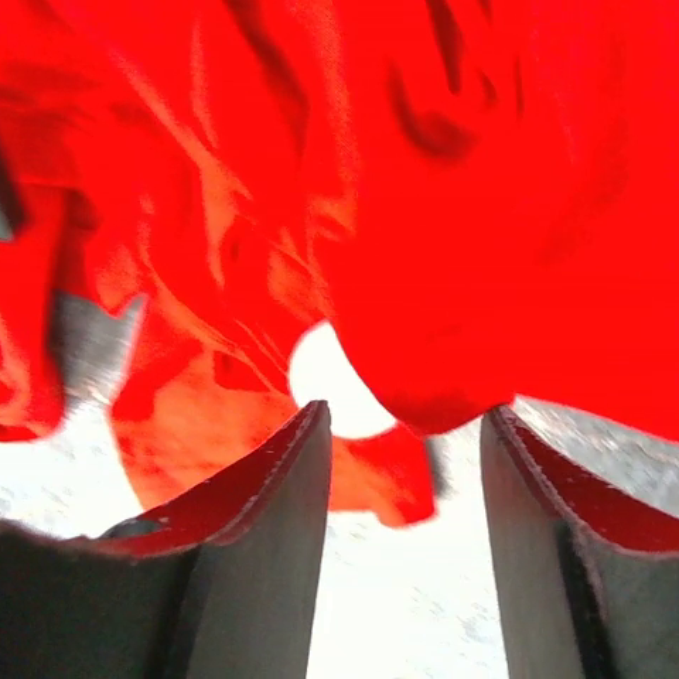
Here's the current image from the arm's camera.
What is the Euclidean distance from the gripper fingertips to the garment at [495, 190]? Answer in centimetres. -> About 7.1 centimetres from the garment at [495, 190].
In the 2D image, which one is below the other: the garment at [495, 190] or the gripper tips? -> The gripper tips appear below the garment at [495, 190] in the 2D image.
